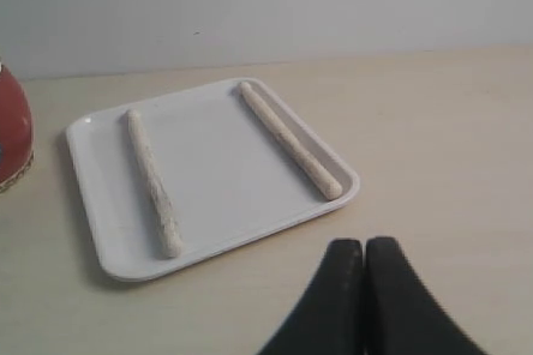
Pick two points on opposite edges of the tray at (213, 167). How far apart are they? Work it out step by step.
Real size ≈ 19.9 cm
Opposite edges: (83, 207), (319, 139)
Size in the image = √((319 − 83)² + (207 − 139)²) = 246 px
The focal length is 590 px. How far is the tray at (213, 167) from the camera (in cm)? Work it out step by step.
Distance = focal length × real size ÷ size in the image = 590 × 19.9 ÷ 246 = 47.7 cm
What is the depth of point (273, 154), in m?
0.529
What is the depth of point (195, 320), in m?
0.369
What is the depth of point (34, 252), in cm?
42.7
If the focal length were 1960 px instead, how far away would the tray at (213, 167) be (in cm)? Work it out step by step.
Distance = focal length × real size ÷ size in the image = 1960 × 19.9 ÷ 246 = 158.6 cm
